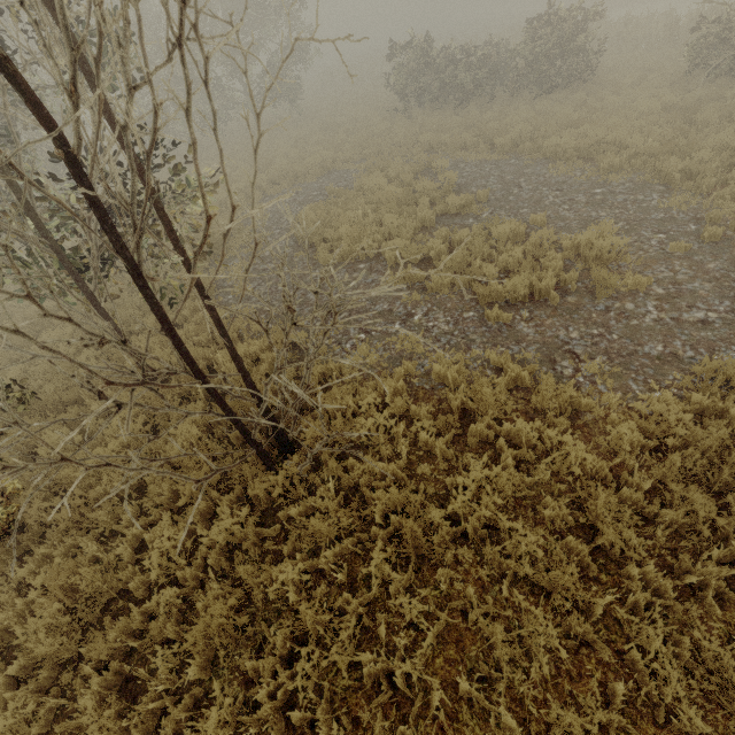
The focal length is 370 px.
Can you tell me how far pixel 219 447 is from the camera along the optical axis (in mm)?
5797

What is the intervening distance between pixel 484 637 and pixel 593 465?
7.91ft

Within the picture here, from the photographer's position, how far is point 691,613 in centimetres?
349

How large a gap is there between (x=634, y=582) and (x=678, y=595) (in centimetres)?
58

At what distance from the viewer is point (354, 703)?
3.53 m

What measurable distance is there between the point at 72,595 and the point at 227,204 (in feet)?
46.5

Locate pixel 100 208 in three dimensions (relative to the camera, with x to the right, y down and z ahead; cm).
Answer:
(-203, -121, 279)

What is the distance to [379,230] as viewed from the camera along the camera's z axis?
10.6m

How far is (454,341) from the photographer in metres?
6.96

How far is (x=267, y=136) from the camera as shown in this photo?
931 inches

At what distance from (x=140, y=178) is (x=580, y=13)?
75.3 ft

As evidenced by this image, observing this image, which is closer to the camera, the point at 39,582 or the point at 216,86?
the point at 39,582

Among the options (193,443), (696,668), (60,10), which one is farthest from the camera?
(193,443)

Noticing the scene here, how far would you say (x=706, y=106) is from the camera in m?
12.5

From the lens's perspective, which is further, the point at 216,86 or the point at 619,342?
the point at 216,86

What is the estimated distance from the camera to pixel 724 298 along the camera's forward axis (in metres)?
6.47

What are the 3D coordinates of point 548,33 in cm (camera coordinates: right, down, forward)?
(837, -1545, 1702)

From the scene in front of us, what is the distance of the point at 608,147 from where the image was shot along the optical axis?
39.5ft

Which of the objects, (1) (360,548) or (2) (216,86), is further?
(2) (216,86)

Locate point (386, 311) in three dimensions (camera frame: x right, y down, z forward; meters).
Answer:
(0.42, -1.22, 8.07)

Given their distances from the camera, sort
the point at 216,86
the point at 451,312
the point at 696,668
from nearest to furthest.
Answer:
the point at 696,668, the point at 451,312, the point at 216,86

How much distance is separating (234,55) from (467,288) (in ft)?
87.6
